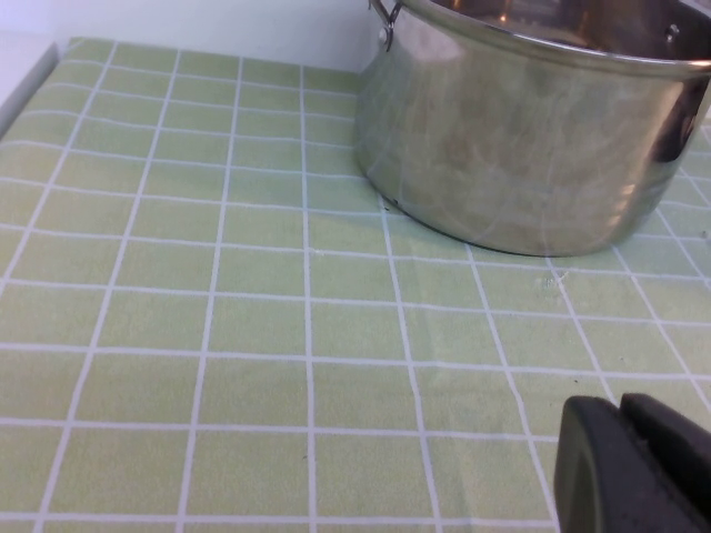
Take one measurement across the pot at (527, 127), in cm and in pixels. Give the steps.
Actual size ≈ 20.2 cm
Edge pixels: (357, 128), (699, 128)
Size in pixels = 699 − 357 = 342 px
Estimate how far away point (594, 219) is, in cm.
39.5
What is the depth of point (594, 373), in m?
0.339
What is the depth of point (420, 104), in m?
0.372
